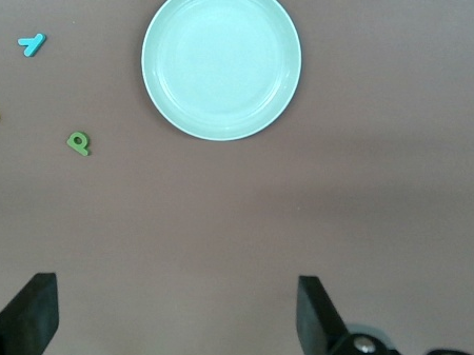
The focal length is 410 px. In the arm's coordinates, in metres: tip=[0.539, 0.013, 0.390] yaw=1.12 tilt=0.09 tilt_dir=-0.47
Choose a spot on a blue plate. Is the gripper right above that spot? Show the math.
Blue plate: at (220, 50)
Spot straight below the gripper: (197, 122)
Offset right in the image ≈ 0.032 m
Offset up in the image ≈ 0.093 m
Image right, in the arm's axes = (cos(yaw), sin(yaw)) = (cos(1.12), sin(1.12)) = (0.436, 0.900)
Image up, in the arm's axes = (-sin(yaw), cos(yaw)) = (-0.900, 0.436)
Move = offset right * image right + offset up * image up = 0.032 * (0.436, 0.900) + 0.093 * (-0.900, 0.436) = (-0.070, 0.069) m
Target = tip + move = (0.539, 0.013) + (-0.070, 0.069) = (0.469, 0.082) m
Length of the move = sqrt((-0.070)^2 + 0.069^2) = 0.098 m
Lined up (within 0.02 m)? 0.098 >= 0.02, so no
